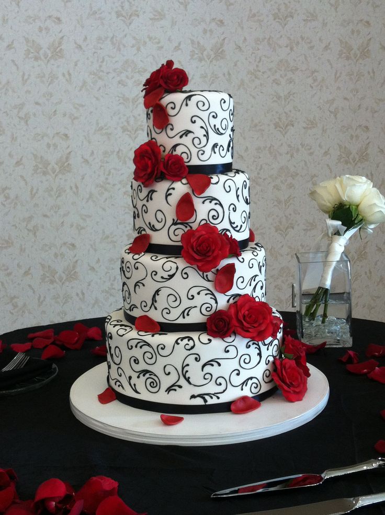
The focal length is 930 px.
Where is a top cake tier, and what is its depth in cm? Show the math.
Position in the image: (197, 129)
Edges: (165, 95), (230, 169)
Size in the image = sqrt((230 - 165)^2 + (169 - 95)^2) = 98 px
True size ≈ 17.6 cm
Depth = focal length * true size / size in the image = 930 * 17.6 / 98 = 167.0 cm
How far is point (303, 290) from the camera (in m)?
1.932
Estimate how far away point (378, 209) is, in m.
1.830
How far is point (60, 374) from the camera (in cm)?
179.1
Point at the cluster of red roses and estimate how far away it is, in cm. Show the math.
Position in the image: (159, 89)
Edges: (154, 126), (172, 61)
Size in the image = sqrt((172 - 154)^2 + (126 - 61)^2) = 67 px
True size ≈ 12.0 cm
Depth = focal length * true size / size in the image = 930 * 12.0 / 67 = 166.6 cm
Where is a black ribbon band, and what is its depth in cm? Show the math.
Position in the image: (181, 407)
Edges: (116, 397), (272, 394)
Size in the image = sqrt((272 - 116)^2 + (397 - 394)^2) = 156 px
True size ≈ 27.1 cm
Depth = focal length * true size / size in the image = 930 * 27.1 / 156 = 161.6 cm
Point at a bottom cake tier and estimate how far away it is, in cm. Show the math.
Position in the image: (185, 368)
Edges: (107, 362), (270, 373)
Size in the image = sqrt((270 - 107)^2 + (373 - 362)^2) = 163 px
True size ≈ 28.6 cm
Depth = focal length * true size / size in the image = 930 * 28.6 / 163 = 163.2 cm
